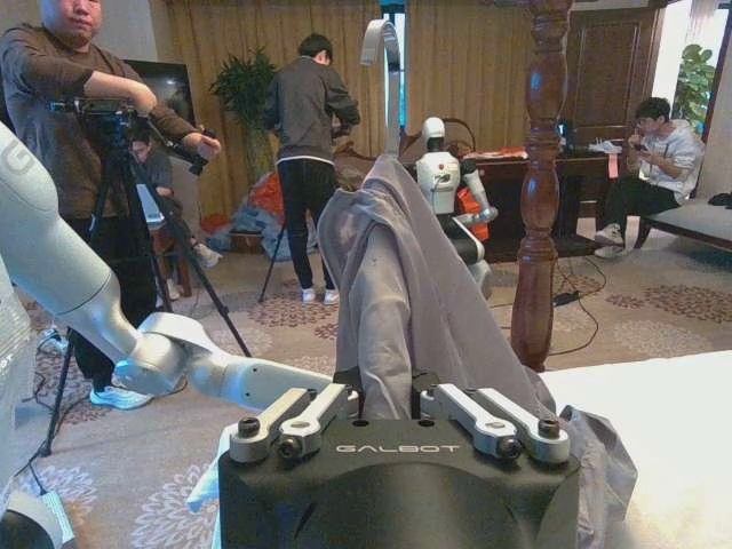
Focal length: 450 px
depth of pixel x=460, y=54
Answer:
~4.88 metres
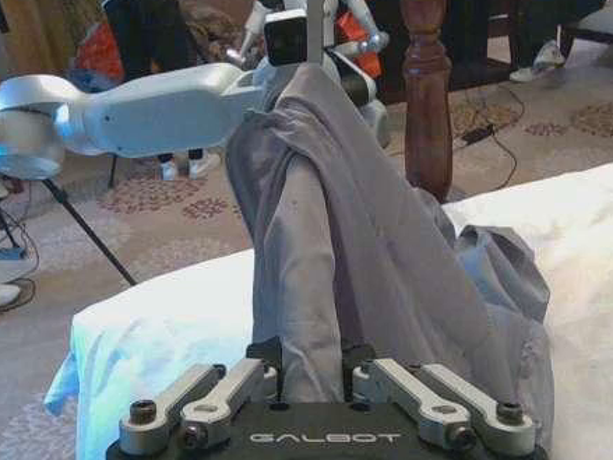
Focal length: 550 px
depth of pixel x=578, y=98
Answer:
~3.27 metres
